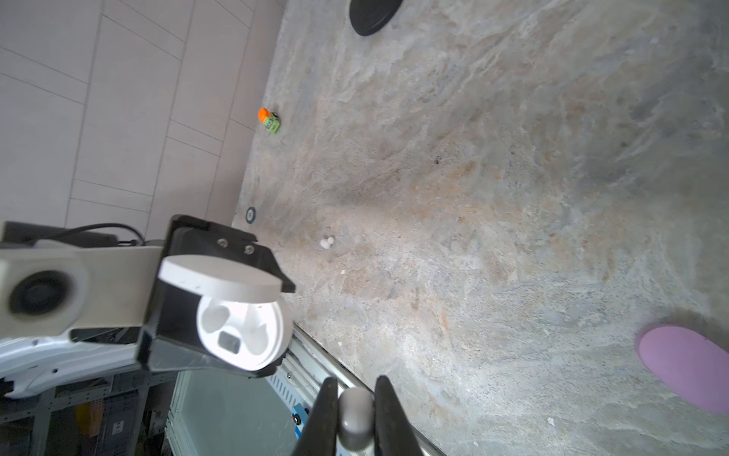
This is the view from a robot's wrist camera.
Input: What depth does the camera see the white charging case at pixel (240, 331) at?
Output: 0.134 meters
Input: What depth does the camera see the point at (262, 42) at?
Output: 0.682 meters
Input: What depth does the camera see the point at (92, 371) at?
Output: 0.352 meters
Input: What depth does the camera see the loose white bud at pixel (325, 244) at?
Output: 0.455 meters
Input: What depth does the camera see the point at (178, 234) at?
Output: 0.168 meters
Input: What depth does the camera see the point at (596, 353) at?
Output: 0.236 meters
Input: distance from camera to the point at (272, 318)?
Output: 0.129 meters
Input: 0.82 meters: is the point at (388, 241) farther than that from the camera?
Output: no
